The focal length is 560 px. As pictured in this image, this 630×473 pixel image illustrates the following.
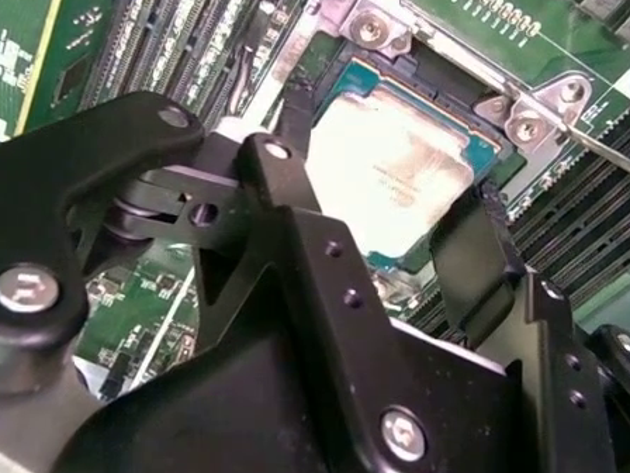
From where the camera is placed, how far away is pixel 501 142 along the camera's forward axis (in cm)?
13.9

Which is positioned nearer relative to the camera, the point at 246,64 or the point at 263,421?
the point at 263,421

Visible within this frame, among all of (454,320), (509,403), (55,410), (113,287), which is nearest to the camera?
(55,410)

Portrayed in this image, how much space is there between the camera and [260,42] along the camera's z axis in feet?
0.436

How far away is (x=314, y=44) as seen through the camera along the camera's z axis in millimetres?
132

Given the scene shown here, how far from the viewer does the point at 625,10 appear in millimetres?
115

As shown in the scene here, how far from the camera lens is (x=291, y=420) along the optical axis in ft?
0.217

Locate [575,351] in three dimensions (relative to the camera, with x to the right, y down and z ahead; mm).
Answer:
(44, 19, 94)

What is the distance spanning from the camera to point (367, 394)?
0.065 metres

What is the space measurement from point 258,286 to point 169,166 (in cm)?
2.6

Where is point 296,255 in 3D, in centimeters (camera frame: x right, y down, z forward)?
(-0.3, 0.3, 8.1)

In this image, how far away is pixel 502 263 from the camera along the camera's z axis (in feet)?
0.398

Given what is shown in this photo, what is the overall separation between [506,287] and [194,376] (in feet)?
0.245

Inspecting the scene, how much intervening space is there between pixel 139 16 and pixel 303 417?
0.105 metres

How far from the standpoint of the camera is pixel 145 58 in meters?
0.138

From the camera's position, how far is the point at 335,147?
14.2cm

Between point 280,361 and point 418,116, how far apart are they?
83mm

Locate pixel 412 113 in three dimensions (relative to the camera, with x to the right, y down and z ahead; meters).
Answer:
(0.024, -0.030, 0.134)

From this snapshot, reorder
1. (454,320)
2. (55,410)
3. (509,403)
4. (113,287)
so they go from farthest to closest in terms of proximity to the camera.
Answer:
1. (113,287)
2. (454,320)
3. (509,403)
4. (55,410)

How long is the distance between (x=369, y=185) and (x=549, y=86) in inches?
2.01

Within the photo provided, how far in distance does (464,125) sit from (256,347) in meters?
0.088

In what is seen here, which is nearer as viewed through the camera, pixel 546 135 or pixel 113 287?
pixel 546 135

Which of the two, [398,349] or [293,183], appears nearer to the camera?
[398,349]
